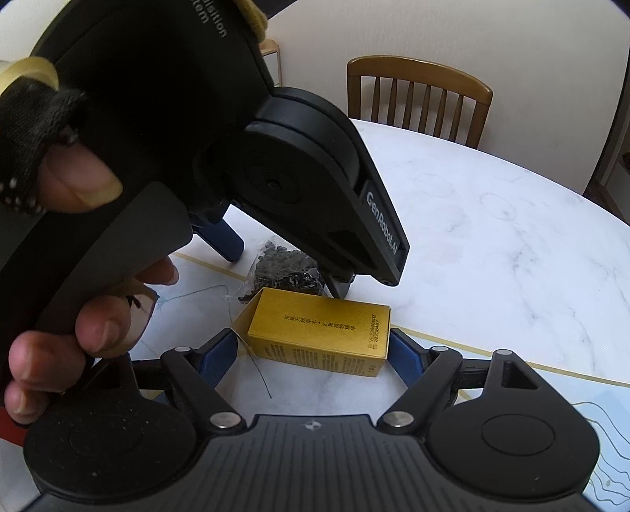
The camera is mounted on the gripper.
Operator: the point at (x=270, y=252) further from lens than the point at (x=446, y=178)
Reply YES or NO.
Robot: NO
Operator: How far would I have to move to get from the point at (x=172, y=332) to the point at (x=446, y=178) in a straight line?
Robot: 291 millimetres
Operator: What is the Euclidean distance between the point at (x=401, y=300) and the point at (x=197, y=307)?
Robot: 136 millimetres
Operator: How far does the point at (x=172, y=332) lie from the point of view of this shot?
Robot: 172 millimetres
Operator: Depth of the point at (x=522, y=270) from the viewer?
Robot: 195 millimetres
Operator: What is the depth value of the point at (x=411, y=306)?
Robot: 181 millimetres
